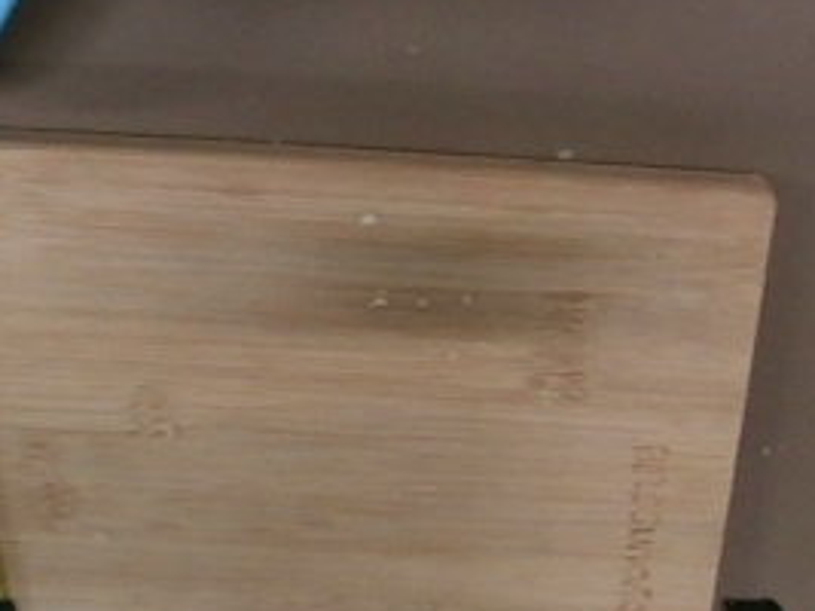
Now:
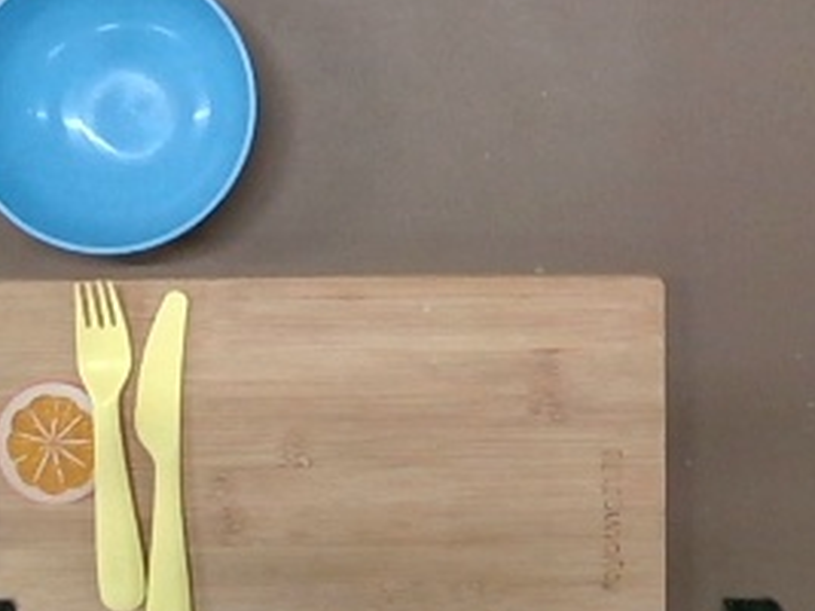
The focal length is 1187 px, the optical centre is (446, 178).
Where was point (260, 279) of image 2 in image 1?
[88, 152]
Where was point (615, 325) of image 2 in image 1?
[683, 263]
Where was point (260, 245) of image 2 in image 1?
[90, 87]
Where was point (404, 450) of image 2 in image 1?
[325, 424]
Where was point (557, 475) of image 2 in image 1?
[563, 472]
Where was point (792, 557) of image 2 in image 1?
out of view
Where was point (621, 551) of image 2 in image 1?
[649, 577]
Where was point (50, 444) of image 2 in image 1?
out of view
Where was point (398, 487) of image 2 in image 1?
[314, 473]
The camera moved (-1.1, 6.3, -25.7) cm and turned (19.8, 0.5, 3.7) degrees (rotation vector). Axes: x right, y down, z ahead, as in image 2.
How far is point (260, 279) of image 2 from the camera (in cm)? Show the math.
Same point in image 1: (88, 152)
Lens distortion: small
Corrected for the turn = (88, 152) rotated by (-19.8, -0.5, -3.7) degrees = (68, 602)
Parallax in y = 602 - 279 = 323 px
Pixels from centre = 602 - 178 = 424 px
Depth = (focal length × move down - pixels from centre × move ahead) / parallax = (1187 × 6.3 - 424 × (-25.7)) / 323 = (7478.1 - (-10896.8)) / 323 = 18374.9 / 323 = 56.9 cm
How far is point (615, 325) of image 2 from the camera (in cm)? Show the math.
Same point in image 1: (683, 263)
Lens distortion: small
Corrected for the turn = (683, 263) rotated by (-19.8, -0.5, -3.7) degrees = (712, 686)
Parallax in y = 686 - 325 = 361 px
Pixels from centre = 686 - 178 = 508 px
Depth = (focal length × move down - pixels from centre × move ahead) / parallax = (1187 × 6.3 - 508 × (-25.7)) / 361 = (7478.1 - (-13055.6)) / 361 = 20533.7 / 361 = 56.9 cm
